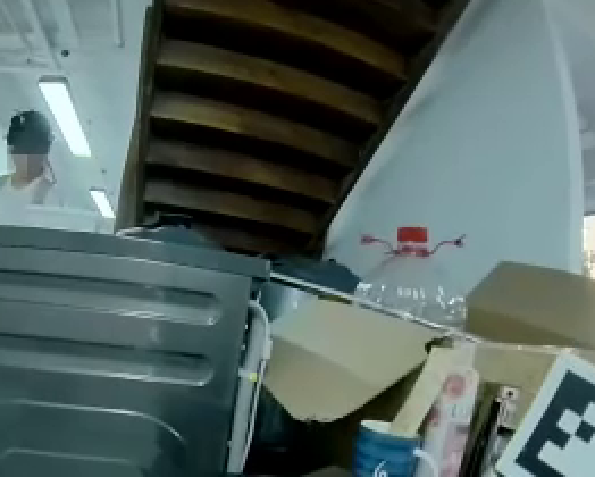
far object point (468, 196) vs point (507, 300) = Point (468, 196)
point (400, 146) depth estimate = 200.0 centimeters
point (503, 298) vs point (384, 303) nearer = Point (384, 303)
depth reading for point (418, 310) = 64.0 centimeters
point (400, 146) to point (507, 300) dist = 118.8 centimeters
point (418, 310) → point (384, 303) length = 6.5 centimeters
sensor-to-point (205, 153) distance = 199.4 centimeters
